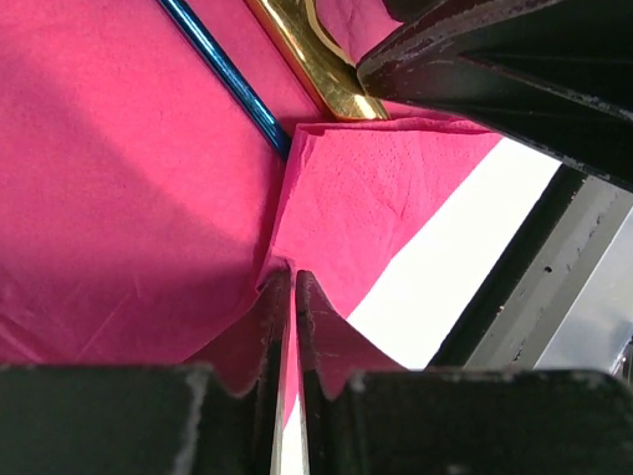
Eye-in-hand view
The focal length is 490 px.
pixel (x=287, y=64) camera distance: 0.12 m
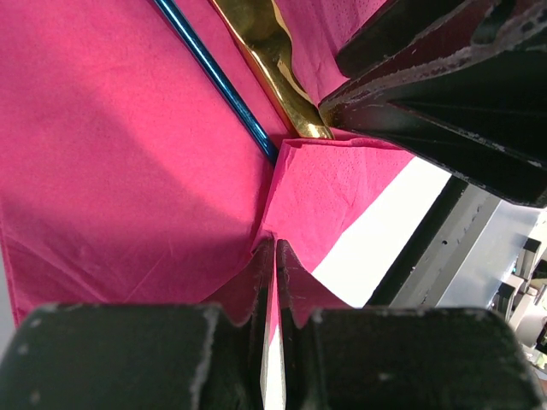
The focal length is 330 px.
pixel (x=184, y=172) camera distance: 0.11 m
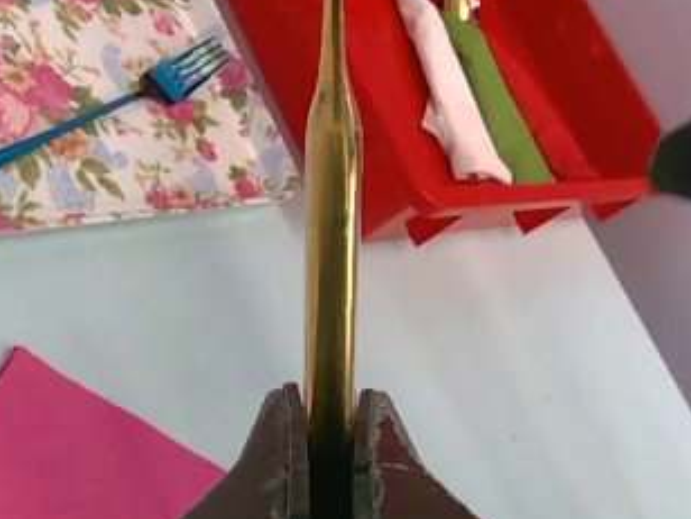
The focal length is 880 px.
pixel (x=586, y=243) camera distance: 0.78 m
